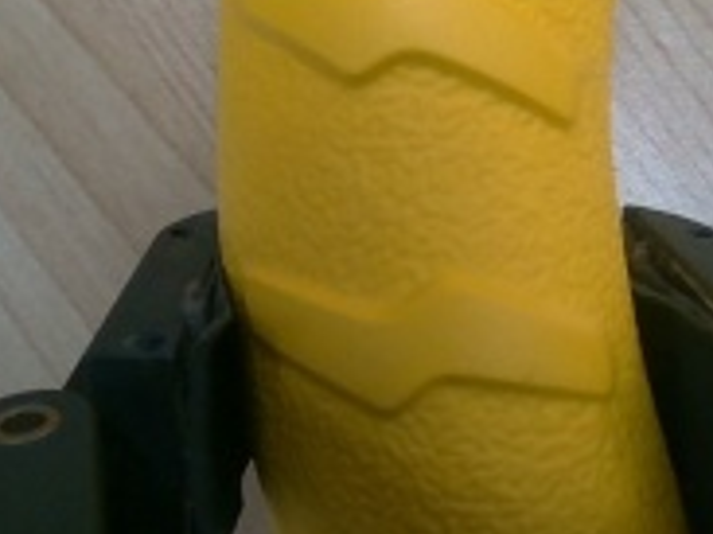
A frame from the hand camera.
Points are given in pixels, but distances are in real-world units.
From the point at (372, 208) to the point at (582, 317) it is 0.7 in.
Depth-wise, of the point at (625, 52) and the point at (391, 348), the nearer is the point at (391, 348).
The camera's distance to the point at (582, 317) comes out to 2.6 in.
